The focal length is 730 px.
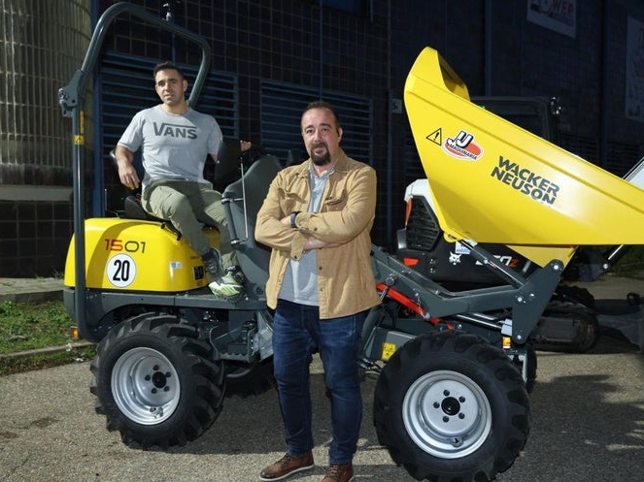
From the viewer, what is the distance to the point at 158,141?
495cm

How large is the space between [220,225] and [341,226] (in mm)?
1412

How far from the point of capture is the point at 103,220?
491 centimetres

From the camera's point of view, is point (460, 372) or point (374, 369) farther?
point (374, 369)

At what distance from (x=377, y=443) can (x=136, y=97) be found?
7596mm

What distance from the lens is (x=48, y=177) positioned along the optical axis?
9.47 m

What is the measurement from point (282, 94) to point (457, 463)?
9.88m

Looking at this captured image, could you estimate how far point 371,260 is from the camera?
4.45 m

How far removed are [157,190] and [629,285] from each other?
9.21 meters

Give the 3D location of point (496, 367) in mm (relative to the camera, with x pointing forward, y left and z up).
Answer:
(3812, -920, -664)

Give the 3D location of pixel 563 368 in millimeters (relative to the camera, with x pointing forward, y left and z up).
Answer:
(6409, -2143, -1127)

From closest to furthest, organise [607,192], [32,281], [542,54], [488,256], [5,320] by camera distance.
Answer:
[607,192], [488,256], [5,320], [32,281], [542,54]

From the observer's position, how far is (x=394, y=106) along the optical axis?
14.6 meters

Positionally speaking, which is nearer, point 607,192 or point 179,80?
point 607,192

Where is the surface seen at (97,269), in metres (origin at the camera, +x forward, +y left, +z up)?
(4.76, 1.46, -0.18)

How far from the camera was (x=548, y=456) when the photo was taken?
4291 mm

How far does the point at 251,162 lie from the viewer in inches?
193

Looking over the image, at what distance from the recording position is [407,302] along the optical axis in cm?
430

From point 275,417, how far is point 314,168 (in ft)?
6.61

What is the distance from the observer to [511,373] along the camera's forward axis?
3.80m

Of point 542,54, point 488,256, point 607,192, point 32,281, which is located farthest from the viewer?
point 542,54

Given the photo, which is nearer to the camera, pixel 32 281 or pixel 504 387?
pixel 504 387

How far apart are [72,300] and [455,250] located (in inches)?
143
